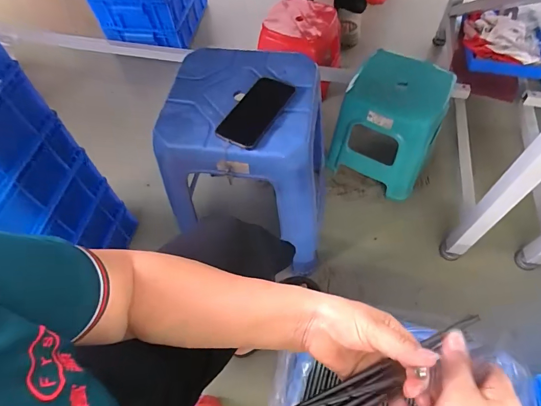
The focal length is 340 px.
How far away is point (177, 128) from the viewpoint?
613mm

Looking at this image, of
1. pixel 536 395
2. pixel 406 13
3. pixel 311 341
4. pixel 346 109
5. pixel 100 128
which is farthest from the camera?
pixel 100 128

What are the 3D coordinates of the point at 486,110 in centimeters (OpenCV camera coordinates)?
(66.4, -28.2, 103.2)

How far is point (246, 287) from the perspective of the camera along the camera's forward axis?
35.5cm

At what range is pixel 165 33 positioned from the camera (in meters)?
1.316

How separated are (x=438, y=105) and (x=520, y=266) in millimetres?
480

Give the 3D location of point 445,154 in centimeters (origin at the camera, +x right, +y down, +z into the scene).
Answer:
(53.9, -14.9, 103.3)

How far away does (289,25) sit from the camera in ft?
3.650

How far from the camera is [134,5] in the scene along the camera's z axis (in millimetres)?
1249

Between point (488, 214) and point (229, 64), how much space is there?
0.619 metres

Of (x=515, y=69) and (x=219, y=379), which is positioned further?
(x=515, y=69)

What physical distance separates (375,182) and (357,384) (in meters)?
0.761

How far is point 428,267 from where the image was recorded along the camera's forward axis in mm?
945

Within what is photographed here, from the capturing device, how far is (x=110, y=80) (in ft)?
4.671

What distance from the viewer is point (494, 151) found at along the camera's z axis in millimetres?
1035

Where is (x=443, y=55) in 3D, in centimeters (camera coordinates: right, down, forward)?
(68.5, -57.9, 133.9)

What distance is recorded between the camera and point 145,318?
33.8cm

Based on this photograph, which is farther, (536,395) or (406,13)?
(406,13)

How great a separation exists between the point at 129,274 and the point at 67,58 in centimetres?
136.4

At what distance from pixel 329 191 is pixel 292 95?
45.1 cm

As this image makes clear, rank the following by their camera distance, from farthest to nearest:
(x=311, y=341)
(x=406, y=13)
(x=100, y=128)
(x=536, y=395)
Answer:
(x=100, y=128)
(x=406, y=13)
(x=536, y=395)
(x=311, y=341)

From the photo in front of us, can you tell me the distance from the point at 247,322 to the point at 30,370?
0.569ft
